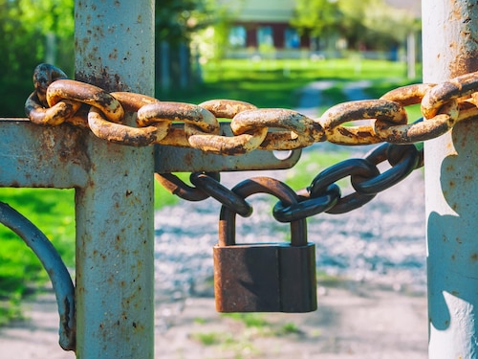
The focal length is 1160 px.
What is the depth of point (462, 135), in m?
0.823
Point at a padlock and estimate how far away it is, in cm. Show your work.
Pixel: (264, 262)
Edges: (254, 177), (270, 311)
Span in the image = √((270 − 254)² + (311 − 177)²) = 135 px
Real span ≈ 10.0 cm
Distance = focal length × real span / span in the image = 1160 × 10.0 / 135 = 85.9 cm
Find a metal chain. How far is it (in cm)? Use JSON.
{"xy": [289, 125], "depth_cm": 81.0}
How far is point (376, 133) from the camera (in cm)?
81.6
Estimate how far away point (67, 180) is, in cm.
82.6
